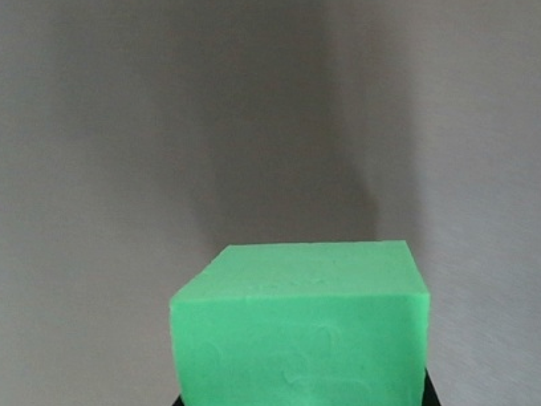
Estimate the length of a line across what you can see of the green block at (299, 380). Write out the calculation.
True size: about 5.7 cm
Edges: (179, 380), (423, 380)
Apparent size = 423 - 179 = 244 px
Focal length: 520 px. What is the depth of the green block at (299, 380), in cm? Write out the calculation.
Distance = focal length * true size / apparent size = 520 * 5.7 / 244 = 12.1 cm
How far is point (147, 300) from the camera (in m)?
0.226
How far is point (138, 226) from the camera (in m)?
0.223
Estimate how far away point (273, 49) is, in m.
0.210
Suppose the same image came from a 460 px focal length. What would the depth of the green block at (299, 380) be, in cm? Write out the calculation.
Distance = focal length * true size / apparent size = 460 * 5.7 / 244 = 10.7 cm
